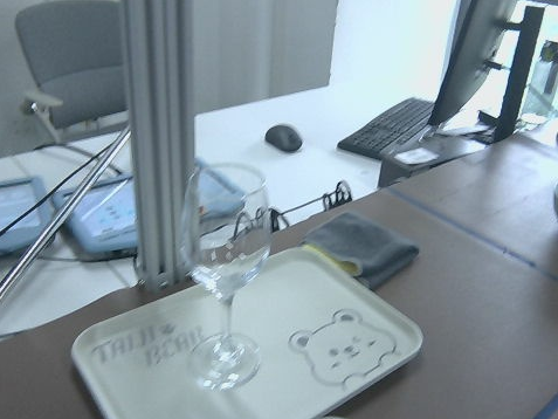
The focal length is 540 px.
(1) depth of the spot at pixel x=385, y=348
Round it.
Solution: 0.55m.
(2) Distance from camera to the spot at pixel x=180, y=364: does it exceed 0.2m?
Solution: Yes.
(3) Tell me how far into the scene the spot at pixel x=149, y=357 sits, measured from the camera. Round it.
Solution: 0.53m.
(4) camera to the spot at pixel x=383, y=136 distance pls
Round it.
Solution: 1.24m.
(5) How far does the spot at pixel x=527, y=407 lie from the point of view of this shot? Round it.
Solution: 0.49m.
(6) What depth does the camera see the spot at pixel x=268, y=170 at? Round it.
Solution: 1.11m.
(7) Checking: how far is the spot at pixel x=500, y=8 from my camera right now? Round it.
Solution: 1.06m.
